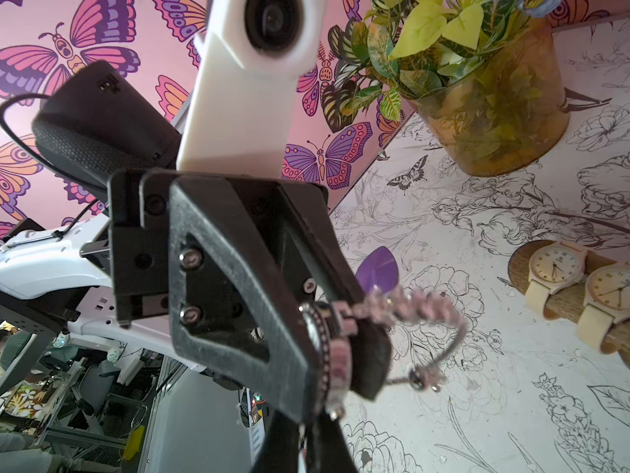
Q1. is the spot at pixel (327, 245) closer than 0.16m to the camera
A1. yes

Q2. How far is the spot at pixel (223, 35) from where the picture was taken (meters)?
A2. 0.092m

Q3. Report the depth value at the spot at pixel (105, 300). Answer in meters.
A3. 0.357m

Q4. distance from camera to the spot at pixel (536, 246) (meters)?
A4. 0.239m

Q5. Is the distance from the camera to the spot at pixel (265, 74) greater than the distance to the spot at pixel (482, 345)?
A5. no

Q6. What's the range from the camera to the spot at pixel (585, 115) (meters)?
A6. 0.357m

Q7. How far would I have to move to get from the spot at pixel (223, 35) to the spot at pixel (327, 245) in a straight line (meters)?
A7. 0.079m

